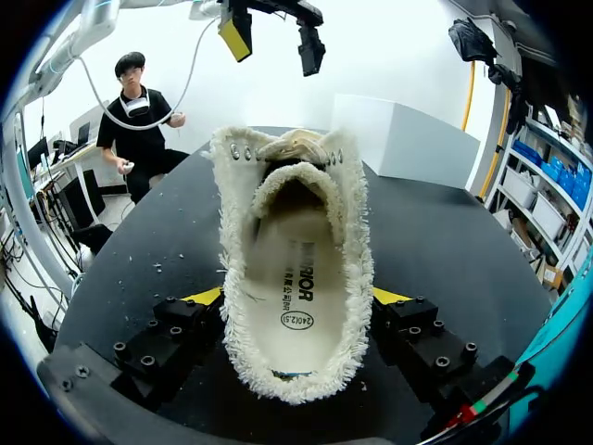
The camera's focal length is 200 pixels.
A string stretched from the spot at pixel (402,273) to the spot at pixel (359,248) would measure 0.09 meters.
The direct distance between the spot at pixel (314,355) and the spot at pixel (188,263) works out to 0.12 meters.
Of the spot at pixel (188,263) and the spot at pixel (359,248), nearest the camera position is the spot at pixel (359,248).
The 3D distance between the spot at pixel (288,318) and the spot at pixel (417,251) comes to 0.16 meters.
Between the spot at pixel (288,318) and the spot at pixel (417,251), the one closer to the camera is the spot at pixel (288,318).
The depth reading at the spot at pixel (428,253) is 0.18 meters.
